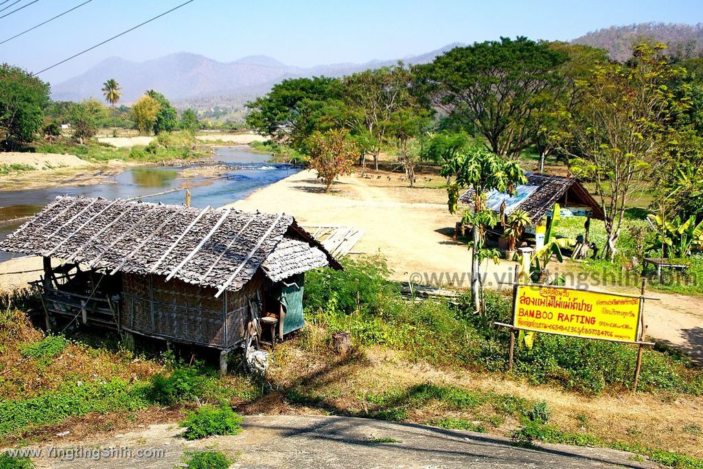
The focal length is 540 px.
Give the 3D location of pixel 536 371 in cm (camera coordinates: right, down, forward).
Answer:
(351, 260, 1019)

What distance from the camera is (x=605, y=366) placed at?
33.2 ft

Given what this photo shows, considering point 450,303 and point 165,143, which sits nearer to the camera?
point 450,303

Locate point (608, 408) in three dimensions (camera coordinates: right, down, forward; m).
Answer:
(4.35, 2.94, 9.10)

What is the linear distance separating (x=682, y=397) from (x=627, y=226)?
599 inches

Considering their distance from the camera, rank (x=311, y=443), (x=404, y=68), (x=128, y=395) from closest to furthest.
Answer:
(x=311, y=443) → (x=128, y=395) → (x=404, y=68)

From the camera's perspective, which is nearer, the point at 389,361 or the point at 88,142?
the point at 389,361

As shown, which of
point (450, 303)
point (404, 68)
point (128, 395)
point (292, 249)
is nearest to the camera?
point (128, 395)

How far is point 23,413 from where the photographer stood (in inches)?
330

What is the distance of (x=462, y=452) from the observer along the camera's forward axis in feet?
23.1

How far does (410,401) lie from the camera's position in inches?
361

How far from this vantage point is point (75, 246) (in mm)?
11234

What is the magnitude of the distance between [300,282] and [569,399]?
223 inches

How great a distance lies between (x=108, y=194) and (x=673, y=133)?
32681 millimetres

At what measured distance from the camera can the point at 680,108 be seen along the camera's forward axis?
17922 millimetres

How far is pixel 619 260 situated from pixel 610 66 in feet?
22.1

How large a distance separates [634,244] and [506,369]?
1128 cm

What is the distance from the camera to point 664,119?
18.3 meters

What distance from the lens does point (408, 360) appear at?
35.3 feet

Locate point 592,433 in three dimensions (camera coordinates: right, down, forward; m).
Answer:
(3.67, 3.02, 8.16)

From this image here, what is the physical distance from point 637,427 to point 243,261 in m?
7.07

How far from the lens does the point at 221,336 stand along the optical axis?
10203 millimetres

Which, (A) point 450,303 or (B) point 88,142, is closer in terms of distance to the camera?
(A) point 450,303
